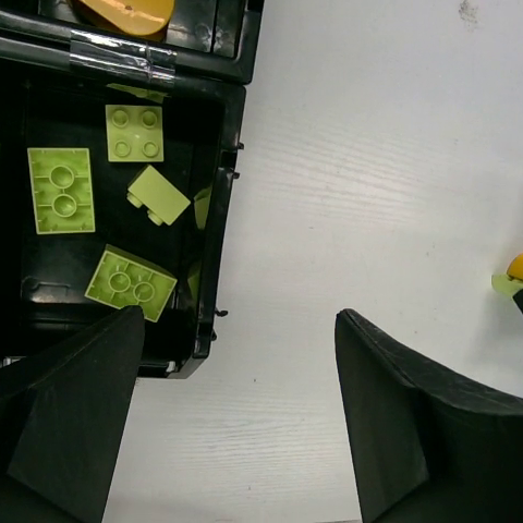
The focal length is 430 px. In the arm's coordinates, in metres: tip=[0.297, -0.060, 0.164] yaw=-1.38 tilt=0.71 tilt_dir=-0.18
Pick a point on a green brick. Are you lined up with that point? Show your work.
Green brick: at (61, 171)
Where the gripper would land if lowered vertically: (196, 268)
Gap right in the picture ≈ -0.066 m
Gap up in the picture ≈ 0.049 m
Picture right, in the arm's axes = (cos(yaw), sin(yaw)) = (cos(-1.38), sin(-1.38)) = (0.190, -0.982)
Picture up, in the arm's axes = (-sin(yaw), cos(yaw)) = (0.982, 0.190)
Move = gap right × picture right + gap up × picture up = -0.066 × (0.190, -0.982) + 0.049 × (0.982, 0.190) = (0.036, 0.074) m
Goal = tip + move = (0.297, -0.060) + (0.036, 0.074) = (0.333, 0.014) m
Length of the move = √(0.036² + 0.074²) = 0.082 m
Lined up (within 0.02 m)? 0.082 ≥ 0.02, so no
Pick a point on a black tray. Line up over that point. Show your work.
Black tray: at (22, 278)
Where the gripper would land if lowered vertically: (196, 268)
Gap right in the picture ≈ -0.098 m
Gap up in the picture ≈ -0.016 m
Picture right, in the arm's axes = (cos(yaw), sin(yaw)) = (cos(-1.38), sin(-1.38)) = (0.190, -0.982)
Picture up, in the arm's axes = (-sin(yaw), cos(yaw)) = (0.982, 0.190)
Move = gap right × picture right + gap up × picture up = -0.098 × (0.190, -0.982) + (-0.016) × (0.982, 0.190) = (-0.034, 0.093) m
Goal = tip + move = (0.297, -0.060) + (-0.034, 0.093) = (0.263, 0.033) m
Length of the move = √((-0.034)² + 0.093²) = 0.099 m
Lined up before moving (within 0.02 m)? 0.099 ≥ 0.02, so no
